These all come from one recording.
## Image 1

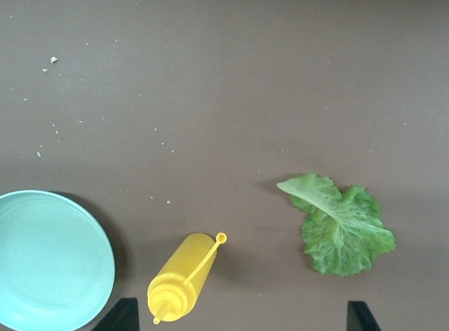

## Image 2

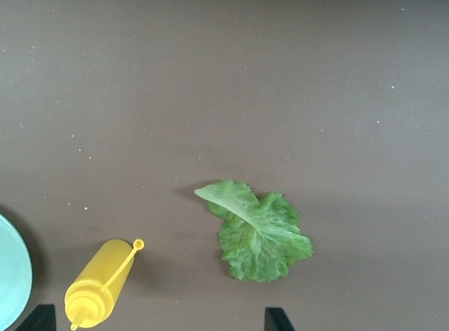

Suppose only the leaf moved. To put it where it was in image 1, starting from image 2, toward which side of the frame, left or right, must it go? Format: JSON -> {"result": "right"}
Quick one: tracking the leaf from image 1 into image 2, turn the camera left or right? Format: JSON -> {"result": "left"}
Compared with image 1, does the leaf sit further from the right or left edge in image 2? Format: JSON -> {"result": "right"}
